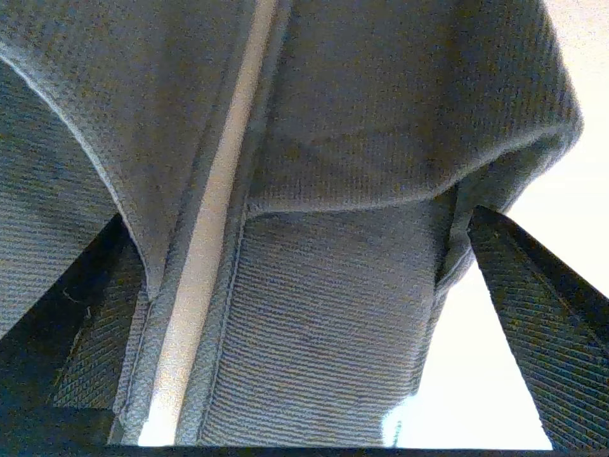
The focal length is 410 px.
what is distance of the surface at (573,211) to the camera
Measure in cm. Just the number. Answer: 20.4
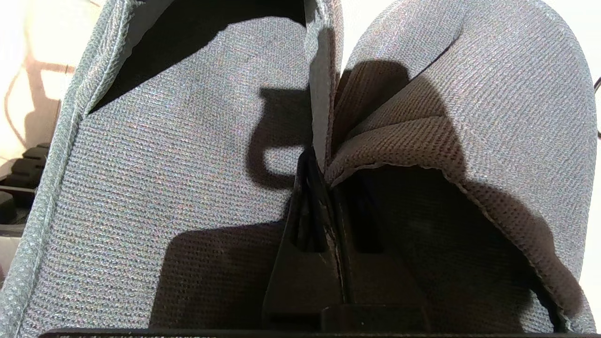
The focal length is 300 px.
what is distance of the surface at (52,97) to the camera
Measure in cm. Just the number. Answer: 42.6
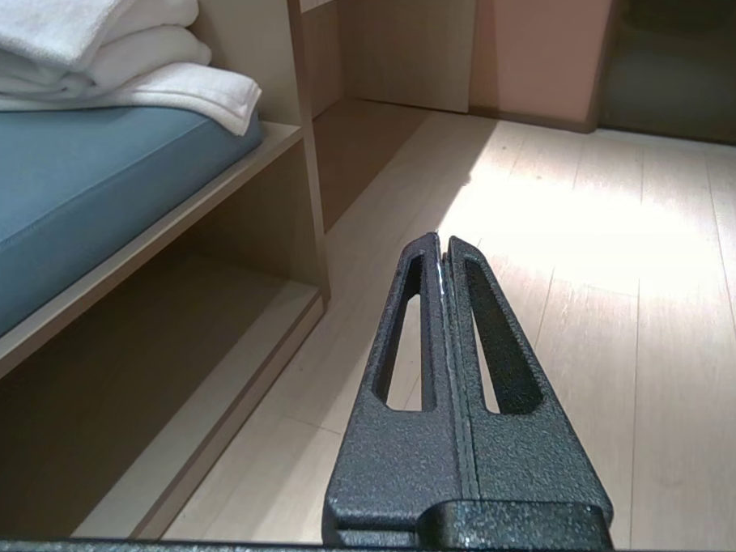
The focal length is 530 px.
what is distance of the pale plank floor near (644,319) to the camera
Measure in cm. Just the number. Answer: 106.4
